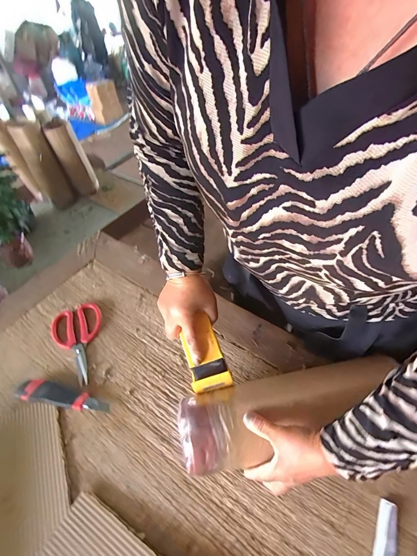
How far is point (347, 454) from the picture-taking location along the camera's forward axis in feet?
1.003

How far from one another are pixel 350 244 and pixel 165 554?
47.9cm

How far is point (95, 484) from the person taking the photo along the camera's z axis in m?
0.439

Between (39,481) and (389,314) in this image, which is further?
(39,481)

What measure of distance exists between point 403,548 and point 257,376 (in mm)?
297

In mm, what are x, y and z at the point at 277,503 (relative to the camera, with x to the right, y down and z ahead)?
(105, 345, 425)

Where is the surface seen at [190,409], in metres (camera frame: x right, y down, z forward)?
(-0.027, 0.197, 0.417)

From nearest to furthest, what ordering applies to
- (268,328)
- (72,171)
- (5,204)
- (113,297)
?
(268,328)
(113,297)
(5,204)
(72,171)

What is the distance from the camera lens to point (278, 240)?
0.814 feet

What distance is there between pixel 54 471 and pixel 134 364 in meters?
0.208

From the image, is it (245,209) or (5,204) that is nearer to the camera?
(245,209)

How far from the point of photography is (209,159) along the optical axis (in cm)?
22.6

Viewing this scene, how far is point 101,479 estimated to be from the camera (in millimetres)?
444

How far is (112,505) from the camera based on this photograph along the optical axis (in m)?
0.425

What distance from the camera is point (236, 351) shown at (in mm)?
580

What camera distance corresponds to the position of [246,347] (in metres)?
0.584

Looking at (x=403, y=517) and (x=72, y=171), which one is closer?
(x=403, y=517)

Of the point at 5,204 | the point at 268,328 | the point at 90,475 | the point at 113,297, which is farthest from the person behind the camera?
the point at 5,204

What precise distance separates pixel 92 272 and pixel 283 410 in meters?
0.574

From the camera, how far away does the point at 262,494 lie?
431mm

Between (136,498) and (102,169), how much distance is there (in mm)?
1568

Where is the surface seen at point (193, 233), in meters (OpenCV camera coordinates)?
(-0.023, -0.068, 0.430)
